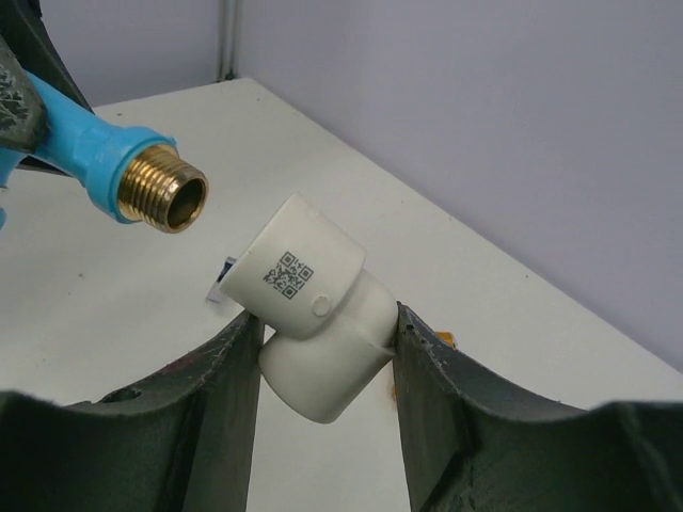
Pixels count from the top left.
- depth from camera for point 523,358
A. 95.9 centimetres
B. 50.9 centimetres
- B
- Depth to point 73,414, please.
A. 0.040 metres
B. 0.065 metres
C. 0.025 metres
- A
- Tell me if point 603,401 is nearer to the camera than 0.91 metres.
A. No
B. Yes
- B
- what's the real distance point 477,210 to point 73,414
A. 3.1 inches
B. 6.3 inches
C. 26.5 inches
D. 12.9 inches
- C
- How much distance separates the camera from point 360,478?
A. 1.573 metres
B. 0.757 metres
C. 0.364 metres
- C
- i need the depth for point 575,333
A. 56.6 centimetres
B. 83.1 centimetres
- A
